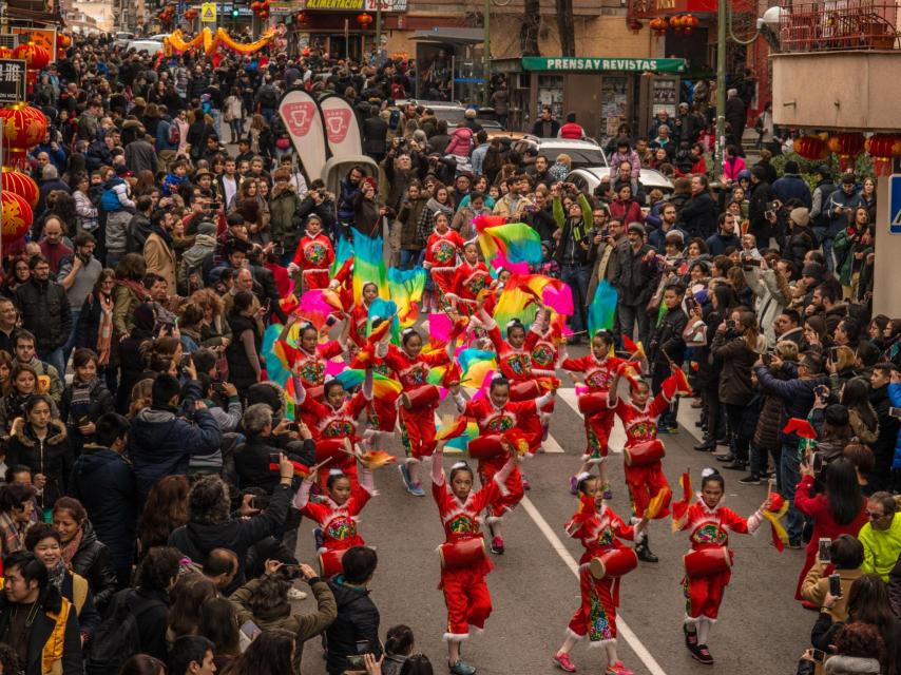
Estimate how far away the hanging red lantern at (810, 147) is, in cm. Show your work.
Edge pixels: (793, 147), (827, 147)
Actual size ≈ 37.3 cm
Size in pixels = 827 - 793 = 34 px
Focal length ≈ 1640 px
Distance from the camera = focal length · actual size / size in pixels = 1640 · 37.3 / 34 = 1799.2 cm
